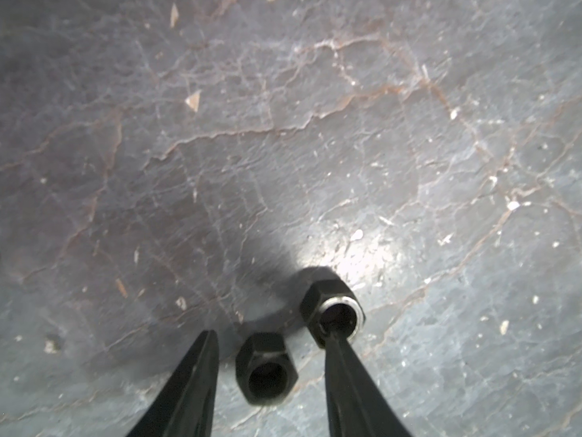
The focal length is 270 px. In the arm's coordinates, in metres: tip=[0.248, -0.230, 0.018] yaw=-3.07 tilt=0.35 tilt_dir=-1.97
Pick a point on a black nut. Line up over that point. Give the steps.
Black nut: pixel (267, 373)
Spot straight below the gripper: (265, 348)
Error right in the image ≈ 0.002 m
Error up in the image ≈ -0.013 m
Image right, in the arm's axes = (cos(yaw), sin(yaw)) = (cos(-3.07), sin(-3.07)) = (-0.997, -0.072)
Image up, in the arm's axes = (-sin(yaw), cos(yaw)) = (0.072, -0.997)
Move = error right · image right + error up · image up = 0.002 · (-0.997, -0.072) + (-0.013) · (0.072, -0.997) = (-0.003, 0.013) m
Goal = tip + move = (0.248, -0.230) + (-0.003, 0.013) = (0.245, -0.217) m
Length of the move = √((-0.003)² + 0.013²) = 0.013 m
Lined up to begin with (within 0.02 m)? 0.013 < 0.02, so yes
